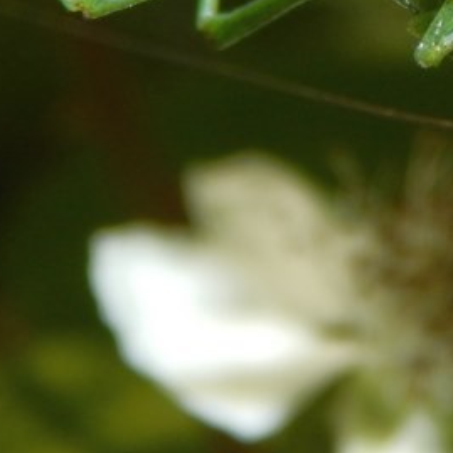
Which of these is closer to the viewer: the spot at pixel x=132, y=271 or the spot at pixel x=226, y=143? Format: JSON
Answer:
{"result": "spot at pixel x=132, y=271"}
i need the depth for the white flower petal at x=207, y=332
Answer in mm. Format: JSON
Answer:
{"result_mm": 123}
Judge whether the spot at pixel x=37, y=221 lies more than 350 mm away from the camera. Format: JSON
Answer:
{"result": false}
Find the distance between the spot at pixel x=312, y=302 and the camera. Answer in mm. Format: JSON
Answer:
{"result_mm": 127}
